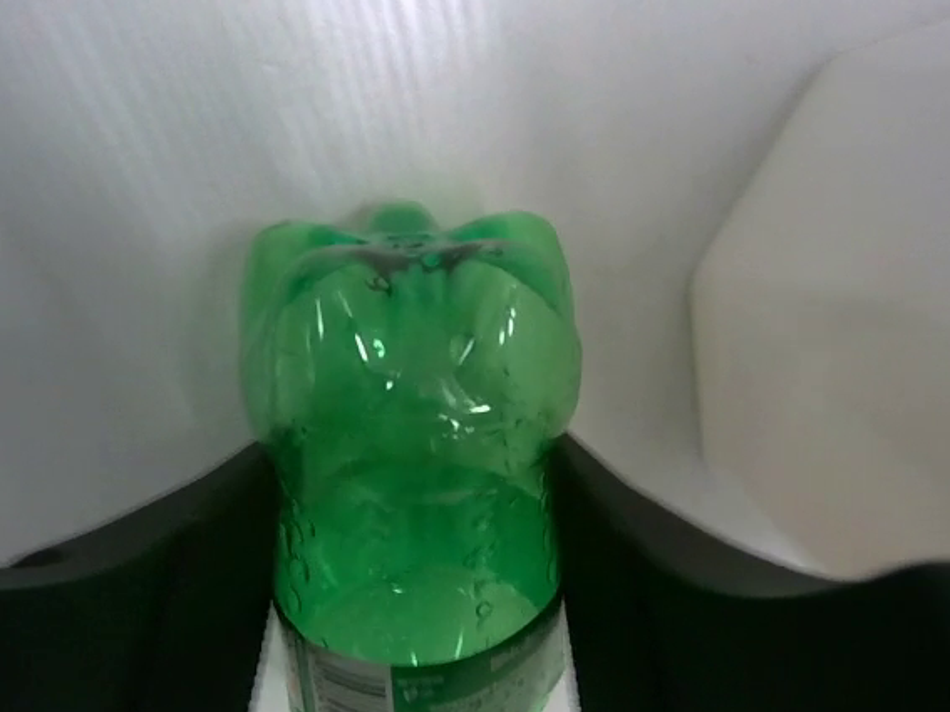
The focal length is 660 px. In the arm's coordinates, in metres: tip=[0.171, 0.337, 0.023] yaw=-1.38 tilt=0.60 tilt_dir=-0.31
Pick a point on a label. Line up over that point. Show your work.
Label: at (466, 709)
Where the gripper would land: (421, 441)
Offset right in the image ≈ -0.006 m (as if seen from straight overhead; perspective puts the point's pixel right of the landing spot)
Offset up in the image ≈ -0.026 m
Image right, in the arm's axes = (cos(yaw), sin(yaw)) = (cos(-1.38), sin(-1.38)) = (0.190, -0.982)
Image up, in the arm's axes = (-sin(yaw), cos(yaw)) = (0.982, 0.190)
Move = offset right × image right + offset up × image up = -0.006 × (0.190, -0.982) + (-0.026) × (0.982, 0.190) = (-0.027, 0.001) m
Target = tip + move = (0.171, 0.337) + (-0.027, 0.001) = (0.144, 0.338) m
Length of the move = √((-0.027)² + 0.001²) = 0.027 m
Already lined up (within 0.02 m)? 0.027 ≥ 0.02, so no
